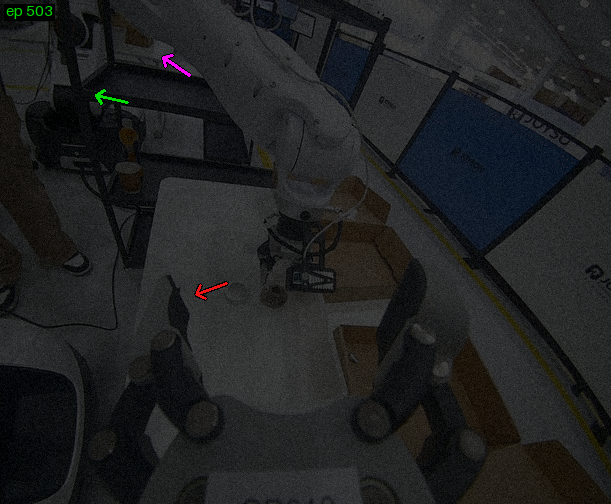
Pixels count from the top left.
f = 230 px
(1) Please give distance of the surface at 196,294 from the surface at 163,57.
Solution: roughly 1733 mm
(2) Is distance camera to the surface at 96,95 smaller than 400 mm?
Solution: No
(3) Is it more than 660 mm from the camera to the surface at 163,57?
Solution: Yes
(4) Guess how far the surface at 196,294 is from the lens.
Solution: Close to 418 mm.
